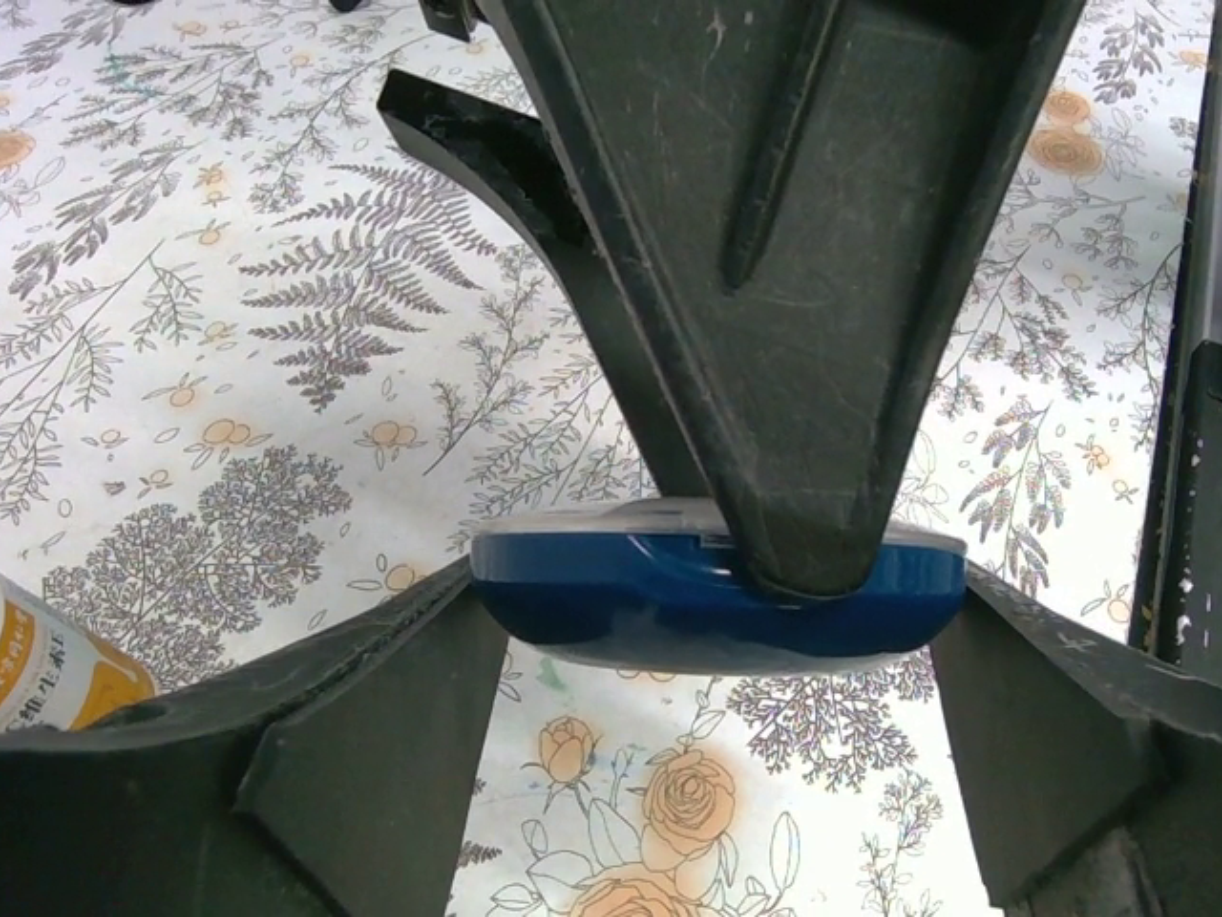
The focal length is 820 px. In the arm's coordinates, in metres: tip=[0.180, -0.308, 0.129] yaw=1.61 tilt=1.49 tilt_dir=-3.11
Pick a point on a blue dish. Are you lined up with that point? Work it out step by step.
Blue dish: at (608, 583)
Where the gripper would land if lowered straight down: (715, 570)
Error right in the picture ≈ -0.014 m
Error up in the picture ≈ -0.028 m
Picture right, in the arm's axes = (cos(yaw), sin(yaw)) = (cos(1.61), sin(1.61)) = (-0.039, 0.999)
Picture up, in the arm's axes = (-sin(yaw), cos(yaw)) = (-0.999, -0.039)
Move = error right × picture right + error up × picture up = -0.014 × (-0.039, 0.999) + (-0.028) × (-0.999, -0.039) = (0.029, -0.013) m
New position = tip + move = (0.180, -0.308) + (0.029, -0.013) = (0.209, -0.321) m
Length of the move = √(0.029² + (-0.013)²) = 0.032 m
Lined up (within 0.02 m)? 0.032 ≥ 0.02, so no
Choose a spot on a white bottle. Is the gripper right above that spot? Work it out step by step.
White bottle: at (18, 669)
Where the gripper would land if lowered straight down: (715, 570)
Error right in the picture ≈ -0.157 m
Error up in the picture ≈ -0.002 m
Picture right, in the arm's axes = (cos(yaw), sin(yaw)) = (cos(1.61), sin(1.61)) = (-0.039, 0.999)
Picture up, in the arm's axes = (-sin(yaw), cos(yaw)) = (-0.999, -0.039)
Move = error right × picture right + error up × picture up = -0.157 × (-0.039, 0.999) + (-0.002) × (-0.999, -0.039) = (0.008, -0.157) m
New position = tip + move = (0.180, -0.308) + (0.008, -0.157) = (0.188, -0.465) m
Length of the move = √(0.008² + (-0.157)²) = 0.157 m
Lined up (within 0.02 m)? 0.157 ≥ 0.02, so no
